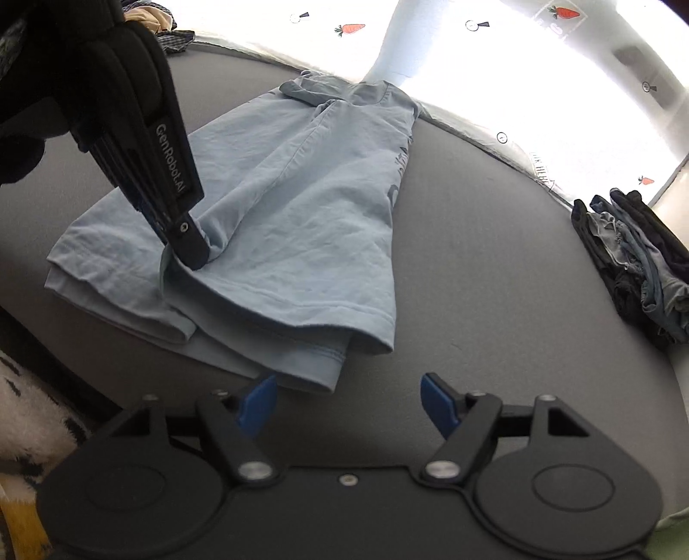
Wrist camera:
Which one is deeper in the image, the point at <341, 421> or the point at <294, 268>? The point at <294, 268>.
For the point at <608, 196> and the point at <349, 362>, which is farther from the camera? The point at <608, 196>.
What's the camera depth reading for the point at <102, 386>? About 5.5 inches.
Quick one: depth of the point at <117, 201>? About 8.1 inches.
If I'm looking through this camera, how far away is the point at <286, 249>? About 9.1 inches.
